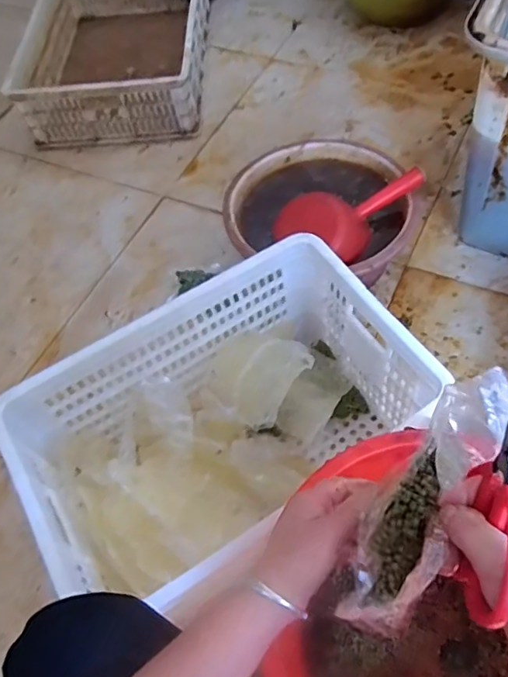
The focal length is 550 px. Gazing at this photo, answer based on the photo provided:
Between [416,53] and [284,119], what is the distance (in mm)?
440

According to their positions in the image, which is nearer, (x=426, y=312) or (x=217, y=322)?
(x=217, y=322)

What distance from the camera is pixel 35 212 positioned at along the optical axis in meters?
1.366

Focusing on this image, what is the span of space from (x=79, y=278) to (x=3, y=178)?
16.56 inches

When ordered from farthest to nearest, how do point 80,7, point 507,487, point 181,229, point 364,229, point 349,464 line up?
point 80,7 → point 181,229 → point 364,229 → point 349,464 → point 507,487

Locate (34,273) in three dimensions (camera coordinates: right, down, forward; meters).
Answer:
(-0.475, -0.141, 1.256)

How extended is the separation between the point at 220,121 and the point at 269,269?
2.581 feet

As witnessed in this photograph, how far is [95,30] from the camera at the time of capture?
1.804m

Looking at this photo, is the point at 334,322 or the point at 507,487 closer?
the point at 507,487

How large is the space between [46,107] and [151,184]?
1.069 feet

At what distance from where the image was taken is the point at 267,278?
88.3 centimetres

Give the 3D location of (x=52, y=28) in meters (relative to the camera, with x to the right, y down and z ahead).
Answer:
(-0.566, -0.879, 1.644)

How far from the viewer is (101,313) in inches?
46.39

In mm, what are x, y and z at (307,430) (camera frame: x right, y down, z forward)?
(87, 148, 883)

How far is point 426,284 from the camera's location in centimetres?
111.1

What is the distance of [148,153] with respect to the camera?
1.442 meters

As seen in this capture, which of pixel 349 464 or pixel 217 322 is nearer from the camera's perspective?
pixel 349 464

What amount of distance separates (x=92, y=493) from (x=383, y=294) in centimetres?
65.8

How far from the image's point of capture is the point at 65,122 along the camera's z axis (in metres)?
1.440

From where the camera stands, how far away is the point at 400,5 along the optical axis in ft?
5.144

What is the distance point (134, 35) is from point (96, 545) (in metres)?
1.615

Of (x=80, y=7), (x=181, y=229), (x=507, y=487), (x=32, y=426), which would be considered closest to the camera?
(x=507, y=487)

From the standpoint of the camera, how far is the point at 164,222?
129.8 centimetres
